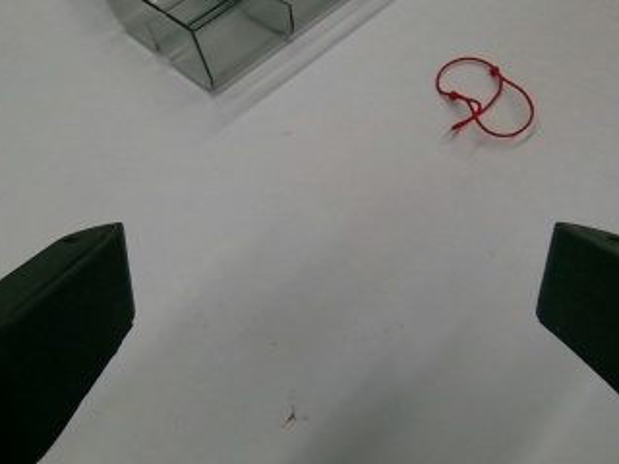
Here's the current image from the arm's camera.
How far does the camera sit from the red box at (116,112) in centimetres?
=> I can't tell, because I don't see any red box.
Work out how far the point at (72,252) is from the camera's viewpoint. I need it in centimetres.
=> about 7.6 centimeters
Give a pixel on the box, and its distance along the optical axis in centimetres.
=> (217,33), 21.2 centimeters
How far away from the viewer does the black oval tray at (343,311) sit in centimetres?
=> There isn't a black oval tray in this view.
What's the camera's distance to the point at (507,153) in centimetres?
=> about 19.6 centimeters
